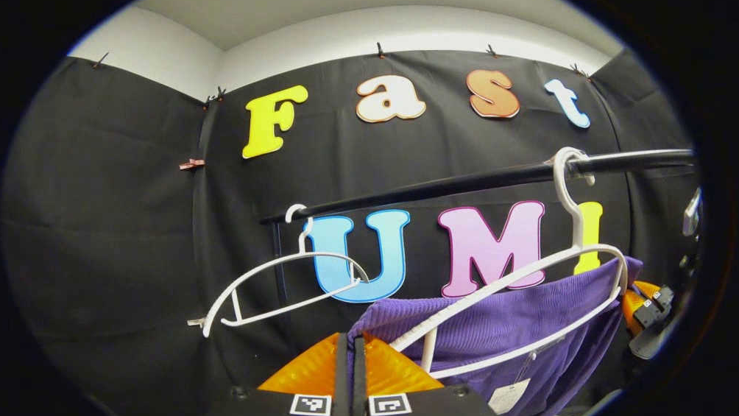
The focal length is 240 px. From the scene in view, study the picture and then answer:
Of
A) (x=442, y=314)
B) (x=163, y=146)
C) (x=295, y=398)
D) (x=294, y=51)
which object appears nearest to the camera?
(x=295, y=398)

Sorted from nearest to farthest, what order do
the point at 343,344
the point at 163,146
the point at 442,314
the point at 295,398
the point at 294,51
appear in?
the point at 295,398, the point at 343,344, the point at 442,314, the point at 163,146, the point at 294,51

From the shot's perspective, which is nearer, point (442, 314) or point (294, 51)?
point (442, 314)

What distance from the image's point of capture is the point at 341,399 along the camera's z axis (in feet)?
0.195

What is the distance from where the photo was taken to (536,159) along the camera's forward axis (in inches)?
25.43

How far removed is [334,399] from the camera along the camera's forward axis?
5.9 centimetres

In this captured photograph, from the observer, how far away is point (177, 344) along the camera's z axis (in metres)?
0.525

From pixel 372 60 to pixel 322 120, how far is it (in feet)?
1.241

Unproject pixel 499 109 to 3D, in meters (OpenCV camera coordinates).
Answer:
(0.470, -0.405, 0.685)

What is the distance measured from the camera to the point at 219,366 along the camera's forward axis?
0.665 m

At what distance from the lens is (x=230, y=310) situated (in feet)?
2.512

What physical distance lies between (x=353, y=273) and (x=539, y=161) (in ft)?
2.496

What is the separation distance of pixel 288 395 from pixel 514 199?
0.773 meters

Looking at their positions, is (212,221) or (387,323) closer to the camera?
(387,323)

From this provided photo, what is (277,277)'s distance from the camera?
0.461 m

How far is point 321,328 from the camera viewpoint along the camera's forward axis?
72.1 centimetres

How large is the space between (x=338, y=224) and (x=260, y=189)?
33.2 centimetres

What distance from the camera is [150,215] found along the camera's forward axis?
1.928 ft

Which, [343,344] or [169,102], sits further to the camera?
[169,102]

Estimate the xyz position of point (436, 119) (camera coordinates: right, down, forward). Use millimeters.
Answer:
(230, -338, 723)

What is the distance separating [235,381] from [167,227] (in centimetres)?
88.3

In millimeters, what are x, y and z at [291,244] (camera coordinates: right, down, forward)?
(-260, 136, 751)

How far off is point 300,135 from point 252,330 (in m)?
0.904
